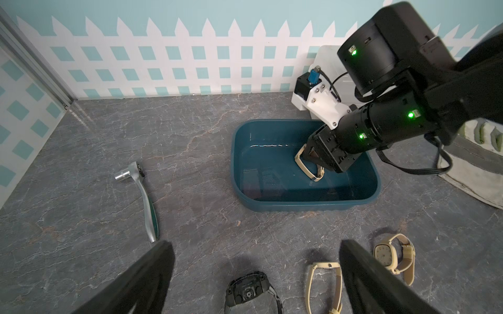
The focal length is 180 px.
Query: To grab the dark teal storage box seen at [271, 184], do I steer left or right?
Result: right
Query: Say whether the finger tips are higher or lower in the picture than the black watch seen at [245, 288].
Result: higher
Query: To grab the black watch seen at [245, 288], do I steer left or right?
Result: left
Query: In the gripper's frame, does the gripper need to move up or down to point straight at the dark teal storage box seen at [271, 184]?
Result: down
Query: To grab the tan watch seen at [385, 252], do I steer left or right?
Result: right
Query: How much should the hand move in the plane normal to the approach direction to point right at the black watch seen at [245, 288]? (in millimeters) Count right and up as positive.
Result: [-10, -143]
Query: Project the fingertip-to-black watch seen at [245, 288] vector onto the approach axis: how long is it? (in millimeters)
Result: 56
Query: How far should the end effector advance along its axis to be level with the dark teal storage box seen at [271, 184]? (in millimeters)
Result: 213
